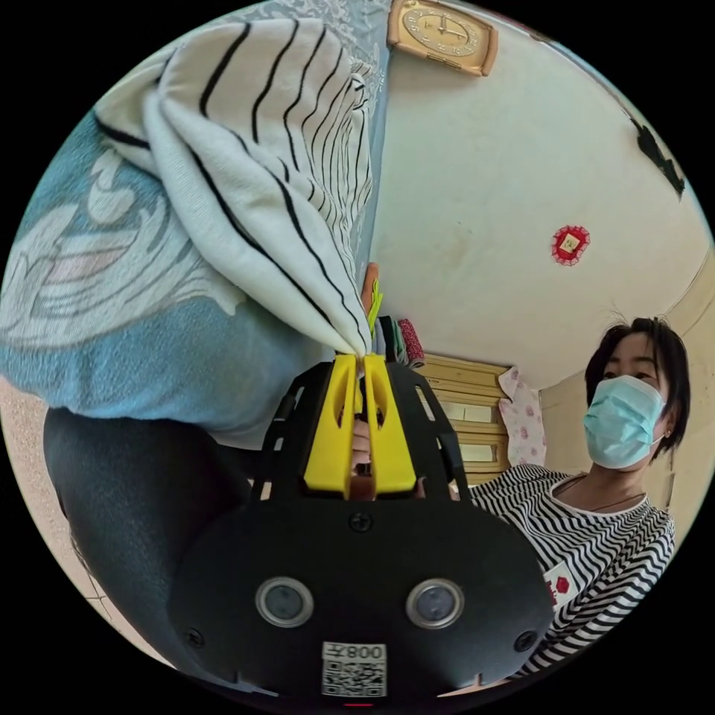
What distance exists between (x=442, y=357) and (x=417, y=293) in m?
1.068

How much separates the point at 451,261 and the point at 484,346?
125.6 cm

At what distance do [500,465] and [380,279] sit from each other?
237.6 cm

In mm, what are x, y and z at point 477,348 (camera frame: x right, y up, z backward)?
(1346, 175, -2172)

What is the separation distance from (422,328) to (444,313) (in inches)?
12.61

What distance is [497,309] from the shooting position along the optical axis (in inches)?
60.45

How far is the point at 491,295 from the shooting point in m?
1.423

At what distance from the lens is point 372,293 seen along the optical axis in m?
1.173

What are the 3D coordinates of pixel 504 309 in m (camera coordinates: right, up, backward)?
(1.249, 0.471, -1.509)

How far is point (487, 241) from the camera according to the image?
3.372ft

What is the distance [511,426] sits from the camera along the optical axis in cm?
199.5

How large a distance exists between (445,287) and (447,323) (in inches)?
19.55

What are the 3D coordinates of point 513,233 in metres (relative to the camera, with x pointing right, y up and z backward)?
(0.933, 0.791, -0.908)

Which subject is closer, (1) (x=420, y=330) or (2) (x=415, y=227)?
(2) (x=415, y=227)

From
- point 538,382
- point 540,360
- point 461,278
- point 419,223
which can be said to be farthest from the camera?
point 538,382

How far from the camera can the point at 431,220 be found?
1008mm

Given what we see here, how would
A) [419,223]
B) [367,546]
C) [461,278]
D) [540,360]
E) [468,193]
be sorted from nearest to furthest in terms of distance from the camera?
[367,546] → [468,193] → [419,223] → [461,278] → [540,360]

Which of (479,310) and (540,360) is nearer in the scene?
(479,310)

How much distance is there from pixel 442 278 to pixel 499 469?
215.5cm

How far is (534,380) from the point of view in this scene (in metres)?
2.518

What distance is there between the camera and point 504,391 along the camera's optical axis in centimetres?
218.8

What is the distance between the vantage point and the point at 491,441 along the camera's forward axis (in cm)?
203.8
